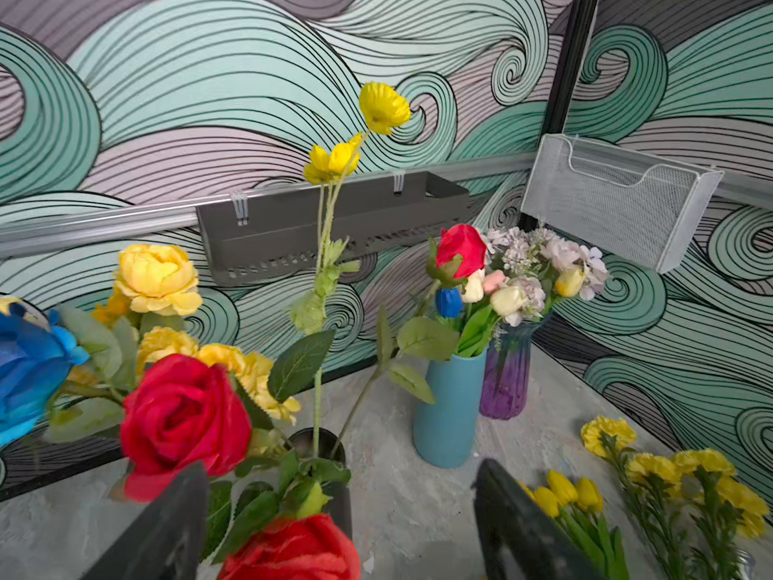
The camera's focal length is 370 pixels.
From the tips of the fingers, how far is it to the big yellow rose at (156, 276)?
0.218 m.
